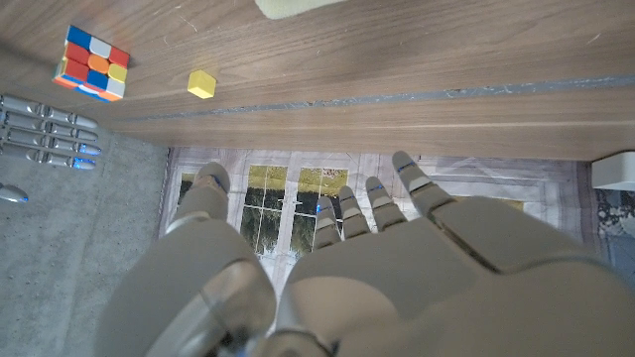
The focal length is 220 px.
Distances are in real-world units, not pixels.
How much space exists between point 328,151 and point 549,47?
44.3cm

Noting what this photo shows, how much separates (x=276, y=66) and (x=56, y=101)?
2.286ft

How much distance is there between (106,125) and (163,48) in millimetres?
703

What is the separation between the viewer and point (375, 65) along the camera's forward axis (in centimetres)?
23.9

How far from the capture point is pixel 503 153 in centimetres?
41.8

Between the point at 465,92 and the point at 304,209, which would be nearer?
the point at 465,92

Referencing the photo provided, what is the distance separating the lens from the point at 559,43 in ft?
0.58

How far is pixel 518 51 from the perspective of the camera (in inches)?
7.50

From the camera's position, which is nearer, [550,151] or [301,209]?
[550,151]

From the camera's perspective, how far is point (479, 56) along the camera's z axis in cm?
20.3

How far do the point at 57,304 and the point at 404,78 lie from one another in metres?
1.22

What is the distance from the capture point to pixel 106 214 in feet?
2.73

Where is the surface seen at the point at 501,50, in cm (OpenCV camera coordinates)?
(16.5, -10.7, 19.2)

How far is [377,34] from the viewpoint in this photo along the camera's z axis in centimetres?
19.8

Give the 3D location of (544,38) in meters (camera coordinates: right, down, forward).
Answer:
(0.184, -0.107, 0.175)

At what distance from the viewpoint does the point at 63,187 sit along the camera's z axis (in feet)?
2.44

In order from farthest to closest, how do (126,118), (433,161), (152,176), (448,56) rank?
(152,176) → (126,118) → (433,161) → (448,56)

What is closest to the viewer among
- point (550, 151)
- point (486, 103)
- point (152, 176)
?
point (486, 103)

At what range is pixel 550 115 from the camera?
276 mm

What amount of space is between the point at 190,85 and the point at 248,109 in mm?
112

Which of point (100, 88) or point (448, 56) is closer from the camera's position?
point (448, 56)

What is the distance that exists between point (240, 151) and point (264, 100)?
0.42 metres

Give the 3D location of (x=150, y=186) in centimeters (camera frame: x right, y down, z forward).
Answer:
(-68.0, 1.1, 92.6)
